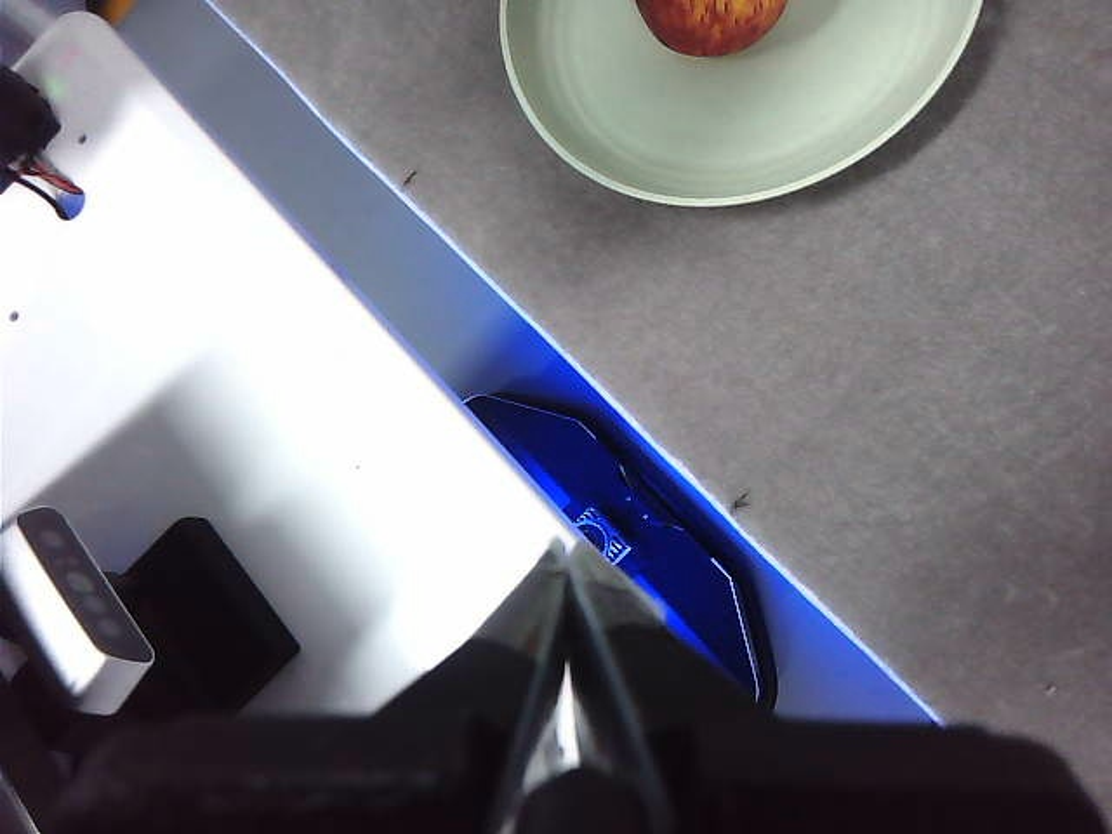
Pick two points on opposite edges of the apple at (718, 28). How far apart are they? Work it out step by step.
Real size: about 4.8 cm
Edge pixels: (650, 28), (770, 28)
Size in the image = 770 - 650 = 120 px
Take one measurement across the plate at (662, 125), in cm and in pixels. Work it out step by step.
Real size: about 16.6 cm
Edge pixels: (520, 103), (925, 103)
Size in the image = 925 - 520 = 405 px
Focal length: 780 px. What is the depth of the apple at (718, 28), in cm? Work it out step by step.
Depth = focal length * real size / size in the image = 780 * 4.8 / 120 = 31.2 cm
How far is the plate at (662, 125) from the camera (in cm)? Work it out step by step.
Depth = focal length * real size / size in the image = 780 * 16.6 / 405 = 32.0 cm
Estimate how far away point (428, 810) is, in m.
0.053
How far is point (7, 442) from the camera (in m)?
0.422
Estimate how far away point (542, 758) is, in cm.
10.6
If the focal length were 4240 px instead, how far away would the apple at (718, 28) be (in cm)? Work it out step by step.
Depth = focal length * real size / size in the image = 4240 * 4.8 / 120 = 169.6 cm
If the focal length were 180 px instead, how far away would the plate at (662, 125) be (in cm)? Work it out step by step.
Depth = focal length * real size / size in the image = 180 * 16.6 / 405 = 7.4 cm
